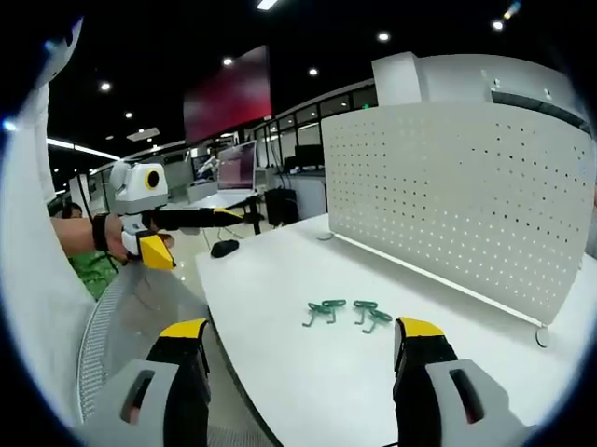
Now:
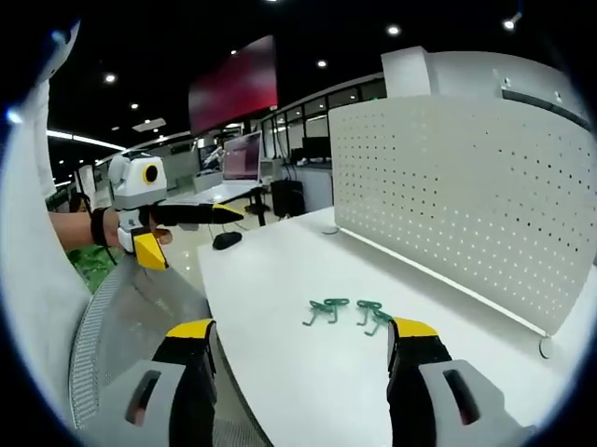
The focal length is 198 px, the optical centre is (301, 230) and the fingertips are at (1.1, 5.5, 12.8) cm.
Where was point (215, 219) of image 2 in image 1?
[216, 223]
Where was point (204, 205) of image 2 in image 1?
[205, 209]
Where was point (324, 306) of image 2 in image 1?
[322, 308]
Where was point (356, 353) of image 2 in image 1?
[354, 353]
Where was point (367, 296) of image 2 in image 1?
[363, 297]
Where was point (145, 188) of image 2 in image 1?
[147, 193]
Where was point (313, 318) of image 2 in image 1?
[312, 320]
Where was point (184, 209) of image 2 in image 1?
[185, 214]
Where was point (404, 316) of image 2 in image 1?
[409, 315]
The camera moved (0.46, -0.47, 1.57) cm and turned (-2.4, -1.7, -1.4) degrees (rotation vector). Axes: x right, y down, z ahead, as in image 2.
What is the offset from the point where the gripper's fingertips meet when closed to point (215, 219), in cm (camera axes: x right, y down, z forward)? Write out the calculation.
Same point in image 1: (216, 223)
Lens distortion: small
With the camera's turn undone = (216, 223) rotated by (2.4, 1.7, 1.4) degrees = (223, 213)
Disparity in x = 223 − 215 = 8 px, too small to triangulate
Depth ≈ 26.6 cm
Right of the camera ≈ -12.5 cm
Down from the camera ≈ -1.6 cm
From the fingertips = (right, down, depth) − fingertips = (-12.5, -1.6, 26.6) − (1.1, 5.5, 12.8) = (-13.6, -7.1, 13.8) cm
Between the fingers? no
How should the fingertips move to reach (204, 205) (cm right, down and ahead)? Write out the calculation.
Same point in image 1: (205, 209)
Lens distortion: small
With the camera's turn undone = (205, 209) rotated by (2.4, 1.7, 1.4) degrees = (212, 199)
Disparity in x = 212 − 204 = 8 px, too small to triangulate
Depth ≈ 25.8 cm
Right of the camera ≈ -13.9 cm
Down from the camera ≈ -3.6 cm
From the fingertips = (right, down, depth) − fingertips = (-13.9, -3.6, 25.8) − (1.1, 5.5, 12.8) = (-15.0, -9.1, 13.0) cm
Between the fingers? no
